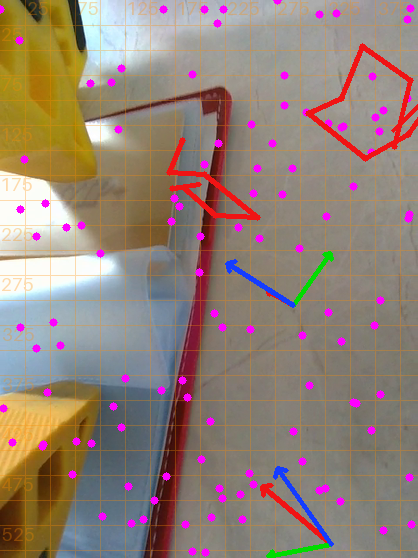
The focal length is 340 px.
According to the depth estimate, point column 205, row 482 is 8.4 centimetres from the camera.
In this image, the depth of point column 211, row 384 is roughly 9.2 centimetres.
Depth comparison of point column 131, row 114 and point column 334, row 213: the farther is point column 131, row 114.
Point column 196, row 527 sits 8.1 centimetres from the camera.
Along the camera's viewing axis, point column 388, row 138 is 9.6 centimetres out.
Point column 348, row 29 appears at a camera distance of 11.4 centimetres.
